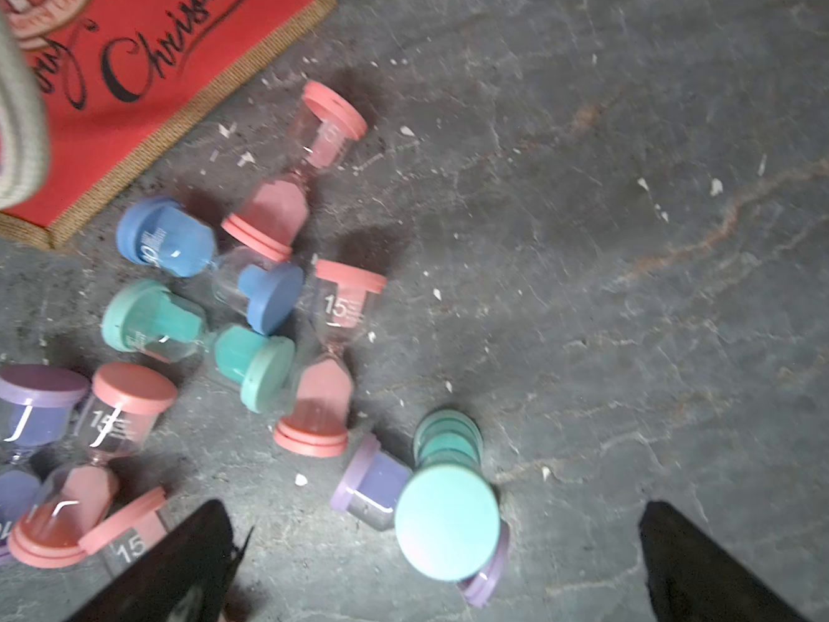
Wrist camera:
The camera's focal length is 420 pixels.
Prompt: Along the gripper frame's vertical axis, how far is the teal hourglass at (446, 521) from where the gripper points? In centimeters, please. Roughly is fine. Positive means down.
Response: +7

Prompt: Q: lateral offset of the hourglasses at (329, 359) from the end effector's fingertips. In centimeters, please. Roughly is fine. Count right as positive.
Response: -7

Prompt: What is the remaining forward travel for the fingers to reach the teal hourglass at (446, 521)? In centimeters, please. Roughly is fine.
Response: 5

Prompt: how far in front of the tool tip is the hourglasses at (329, 359), along the approach
In centimeters, please. Roughly is fine.
Response: 15

